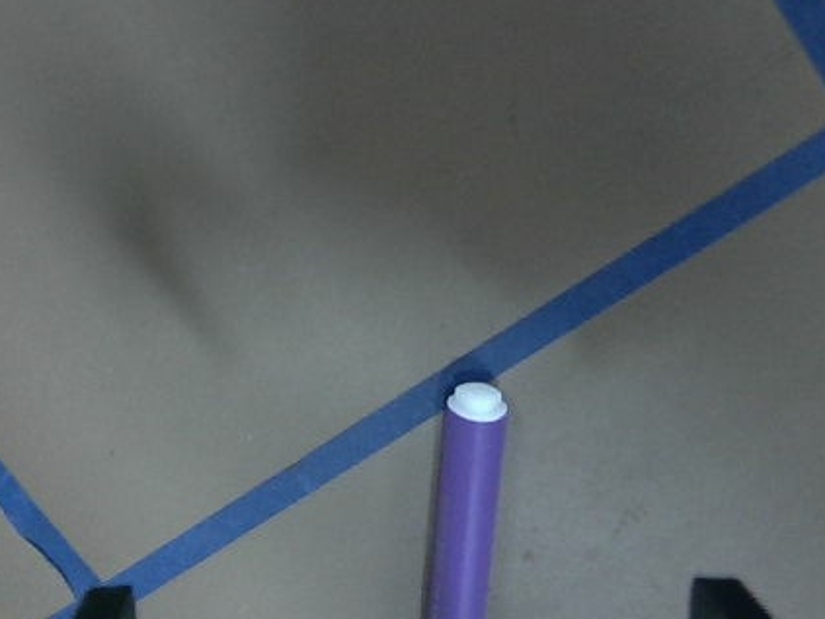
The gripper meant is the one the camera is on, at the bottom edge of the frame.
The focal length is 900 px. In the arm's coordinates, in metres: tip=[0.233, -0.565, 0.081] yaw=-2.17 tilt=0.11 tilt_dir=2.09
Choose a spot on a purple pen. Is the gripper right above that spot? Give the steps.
Purple pen: pixel (476, 414)
Spot straight below the gripper: (400, 427)
Gap right in the image ≈ 0.019 m
Gap up in the image ≈ 0.008 m
Image right, in the arm's axes = (cos(yaw), sin(yaw)) = (cos(-2.17), sin(-2.17)) = (-0.564, -0.826)
Image up, in the arm's axes = (-sin(yaw), cos(yaw)) = (0.826, -0.564)
Move = gap right × image right + gap up × image up = 0.019 × (-0.564, -0.826) + 0.008 × (0.826, -0.564) = (-0.004, -0.020) m
Goal = tip + move = (0.233, -0.565) + (-0.004, -0.020) = (0.229, -0.585) m
Distance to move = √((-0.004)² + (-0.020)²) = 0.02040 m
Lined up (within 0.02 m)? 0.02040 ≥ 0.02, so no
